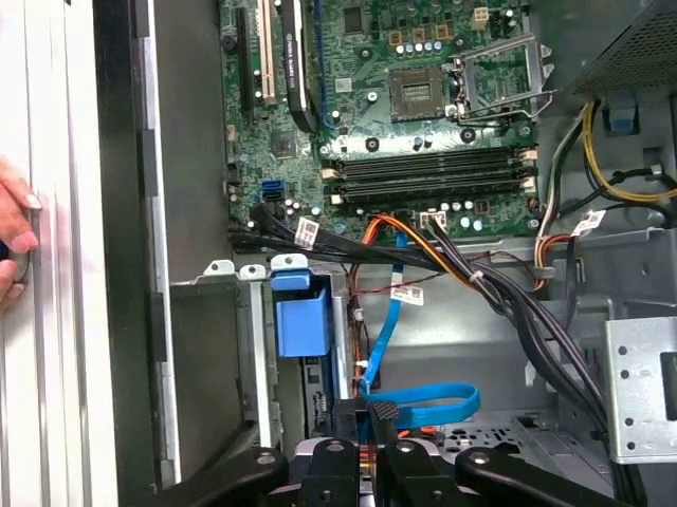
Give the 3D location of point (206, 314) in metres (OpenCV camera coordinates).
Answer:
(-0.092, 0.039, 0.297)

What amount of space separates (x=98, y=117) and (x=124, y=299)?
86mm

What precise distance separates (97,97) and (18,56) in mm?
305

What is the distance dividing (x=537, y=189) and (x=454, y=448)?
207 mm

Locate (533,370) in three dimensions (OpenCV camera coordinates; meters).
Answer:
(0.133, 0.075, 0.282)

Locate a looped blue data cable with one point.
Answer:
(423,399)

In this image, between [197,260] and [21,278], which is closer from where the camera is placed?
[197,260]

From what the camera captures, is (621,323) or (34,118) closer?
(621,323)

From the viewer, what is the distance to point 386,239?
323mm

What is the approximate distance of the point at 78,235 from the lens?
38.6 centimetres

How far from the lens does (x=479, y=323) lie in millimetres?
347

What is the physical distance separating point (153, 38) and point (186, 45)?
72 mm

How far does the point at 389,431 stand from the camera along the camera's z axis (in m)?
0.136

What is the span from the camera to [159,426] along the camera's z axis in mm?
192

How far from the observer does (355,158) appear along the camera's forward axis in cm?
34.3

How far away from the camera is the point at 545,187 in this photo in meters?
0.330

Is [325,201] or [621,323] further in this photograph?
[325,201]

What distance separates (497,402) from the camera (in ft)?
1.124
